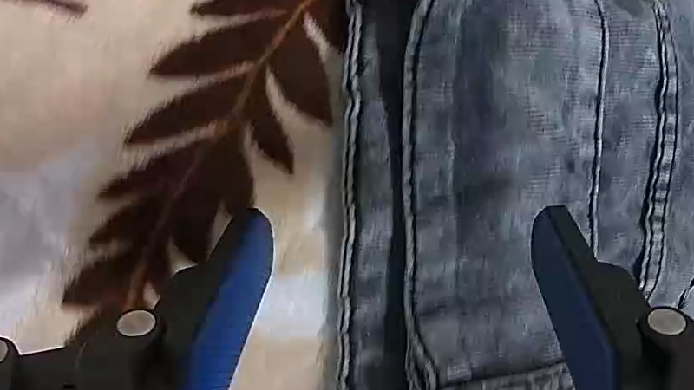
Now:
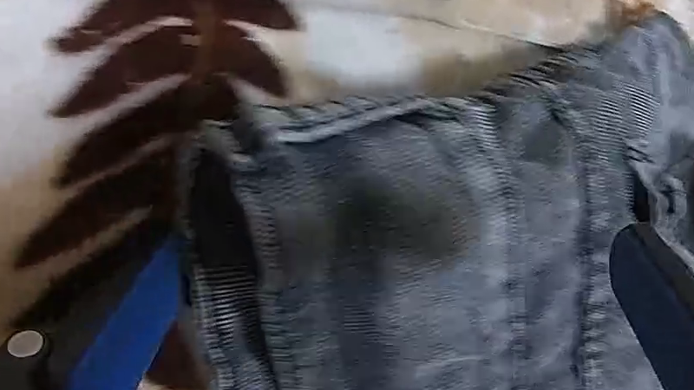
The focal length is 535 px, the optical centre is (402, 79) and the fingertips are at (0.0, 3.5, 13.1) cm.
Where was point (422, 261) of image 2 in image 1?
[531, 34]
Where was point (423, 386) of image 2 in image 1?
[517, 165]
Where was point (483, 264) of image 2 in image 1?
[577, 62]
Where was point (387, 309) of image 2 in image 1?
[500, 71]
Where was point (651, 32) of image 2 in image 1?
out of view
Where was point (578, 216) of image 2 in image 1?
[654, 71]
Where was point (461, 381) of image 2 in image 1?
[548, 177]
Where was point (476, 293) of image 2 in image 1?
[569, 88]
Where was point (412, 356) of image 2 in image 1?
[513, 129]
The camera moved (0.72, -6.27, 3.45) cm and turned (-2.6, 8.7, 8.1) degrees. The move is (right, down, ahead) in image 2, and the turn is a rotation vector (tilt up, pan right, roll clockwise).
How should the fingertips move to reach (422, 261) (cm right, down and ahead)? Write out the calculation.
Match in image 1: (531, 34)
Lens distortion: small
With the camera's turn undone = (531, 34) rotated by (2.6, -8.7, -8.1) degrees = (439, -1)
Shift in y = -1 - 261 = -262 px
Pixels from centre = -1 - 79 = -80 px
Depth = (focal length × move down - pixels from centre × move ahead) / shift = (535 × (-6.27) - (-80) × 3.45) / (-262) = (-3354.45 - (-276)) / (-262) = -3078.45 / (-262) = 11.7 cm
Right of the camera ≈ 0.5 cm
Down from the camera ≈ 4.2 cm
Offset = (right, down, depth) - fingertips = (0.5, 4.2, 11.7) - (0.0, 3.5, 13.1) = (0.5, 0.7, -1.4) cm
Would the fingertips close on that exact spot? yes
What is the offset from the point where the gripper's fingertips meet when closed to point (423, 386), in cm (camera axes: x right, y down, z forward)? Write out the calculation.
Match in image 1: (517, 165)
Lens distortion: too large to triangulate
Estimated depth ≈ 11.9 cm
Right of the camera ≈ 0.5 cm
Down from the camera ≈ 7.7 cm
Offset = (right, down, depth) - fingertips = (0.5, 7.7, 11.9) - (0.0, 3.5, 13.1) = (0.5, 4.2, -1.2) cm
Would the fingertips close on that exact spot? no
